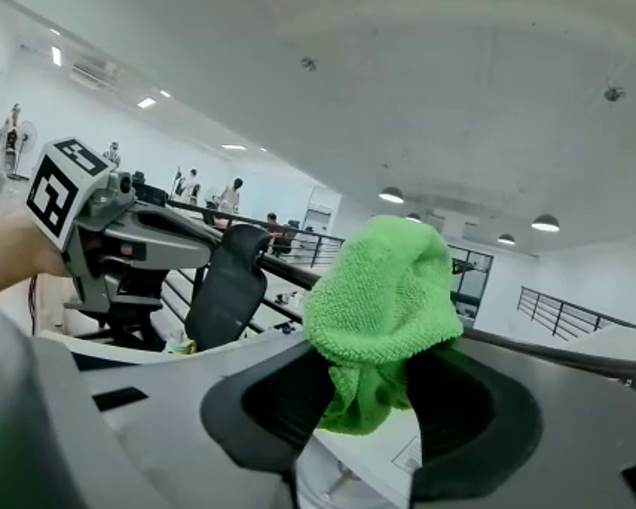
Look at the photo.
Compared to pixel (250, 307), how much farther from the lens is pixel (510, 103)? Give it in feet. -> From the viewpoint, pixel (510, 103) is farther than pixel (250, 307) by approximately 3.1 feet.
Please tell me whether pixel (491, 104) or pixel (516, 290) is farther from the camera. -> From the camera's viewpoint, the farther of pixel (491, 104) and pixel (516, 290) is pixel (516, 290).
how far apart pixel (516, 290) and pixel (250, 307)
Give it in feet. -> A straight line from pixel (516, 290) to pixel (250, 307) would be 26.5 feet long.
